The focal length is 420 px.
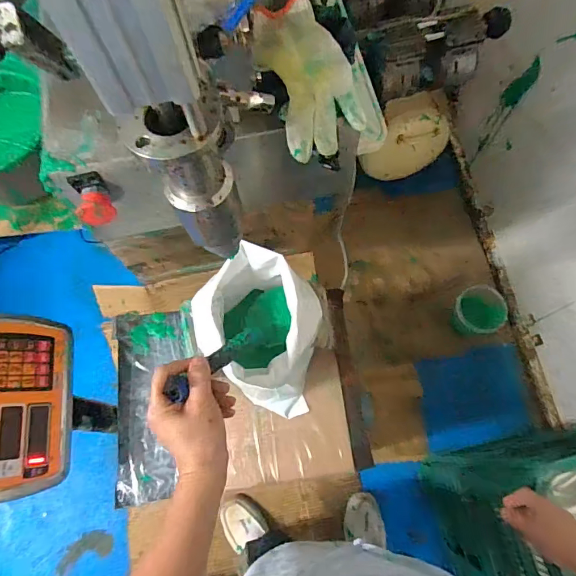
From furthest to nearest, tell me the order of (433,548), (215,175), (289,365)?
1. (433,548)
2. (289,365)
3. (215,175)

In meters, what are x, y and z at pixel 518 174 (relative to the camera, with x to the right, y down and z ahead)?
(0.661, -0.325, 1.208)

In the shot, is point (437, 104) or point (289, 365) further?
point (437, 104)

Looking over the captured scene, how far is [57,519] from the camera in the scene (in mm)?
1138

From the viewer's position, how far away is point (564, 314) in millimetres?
1117

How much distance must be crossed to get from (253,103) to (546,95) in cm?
108.1

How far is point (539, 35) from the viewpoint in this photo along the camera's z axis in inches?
40.85

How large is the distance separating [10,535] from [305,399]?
0.980 meters

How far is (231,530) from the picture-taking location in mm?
1074

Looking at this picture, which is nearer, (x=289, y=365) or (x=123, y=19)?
(x=123, y=19)

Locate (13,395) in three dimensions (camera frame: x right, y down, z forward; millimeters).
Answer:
(-379, 149, 586)

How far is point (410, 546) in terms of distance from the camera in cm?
106.0

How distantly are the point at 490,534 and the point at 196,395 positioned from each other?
0.657 m

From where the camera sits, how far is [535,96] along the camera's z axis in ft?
3.588

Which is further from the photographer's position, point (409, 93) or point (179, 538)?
point (409, 93)

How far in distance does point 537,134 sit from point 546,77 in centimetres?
13.4

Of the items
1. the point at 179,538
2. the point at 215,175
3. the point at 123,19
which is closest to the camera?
the point at 123,19

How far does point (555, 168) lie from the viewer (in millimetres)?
1067

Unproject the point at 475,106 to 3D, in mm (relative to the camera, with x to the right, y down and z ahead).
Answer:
(594, -575, 1337)

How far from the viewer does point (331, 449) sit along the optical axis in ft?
2.240

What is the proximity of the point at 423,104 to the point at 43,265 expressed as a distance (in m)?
1.215

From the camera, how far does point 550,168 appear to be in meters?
1.085

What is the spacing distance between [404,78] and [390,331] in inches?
26.85
